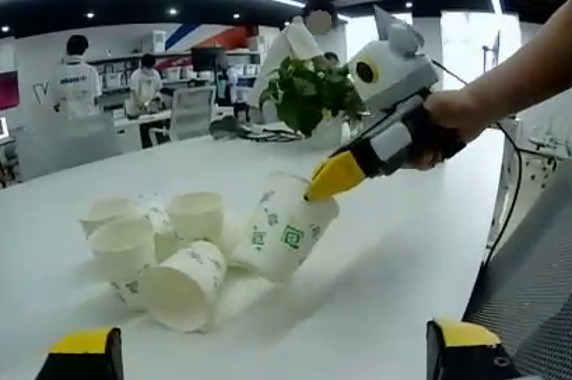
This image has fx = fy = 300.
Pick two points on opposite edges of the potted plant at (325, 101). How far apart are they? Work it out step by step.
Actual span ≈ 29.6 cm
Opposite edges: (278, 70), (355, 121)
Span in the image = √((355 - 278)² + (121 - 70)²) = 92 px
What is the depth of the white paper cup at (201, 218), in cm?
34.0
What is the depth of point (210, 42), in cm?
555.1
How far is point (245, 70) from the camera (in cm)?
566.7
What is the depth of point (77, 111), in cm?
190.7
